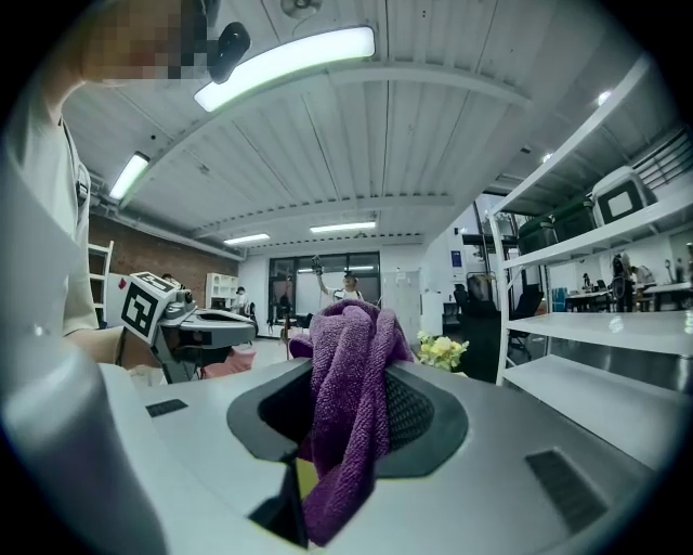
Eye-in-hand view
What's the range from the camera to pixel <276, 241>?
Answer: About 4.45 metres.
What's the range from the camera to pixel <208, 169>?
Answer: About 1.56 metres.
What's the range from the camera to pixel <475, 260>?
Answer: About 4.11 metres.
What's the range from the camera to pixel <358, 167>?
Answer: About 1.90 metres.
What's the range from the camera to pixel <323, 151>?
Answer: About 1.62 metres.
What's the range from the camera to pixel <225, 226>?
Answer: About 2.95 metres.
